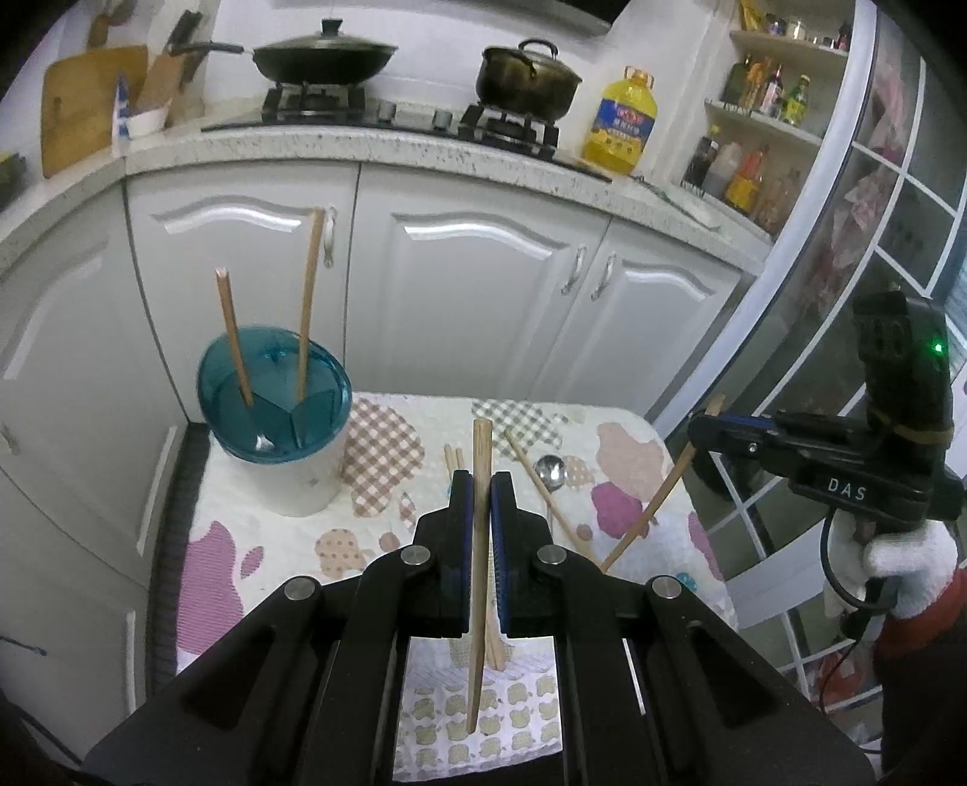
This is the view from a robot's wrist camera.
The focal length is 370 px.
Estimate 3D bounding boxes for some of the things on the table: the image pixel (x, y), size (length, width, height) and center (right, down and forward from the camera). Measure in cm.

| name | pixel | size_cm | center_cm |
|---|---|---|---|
| teal and white container | [254, 363] | [12.4, 11.7, 13.3] | [-17.3, 3.4, 28.8] |

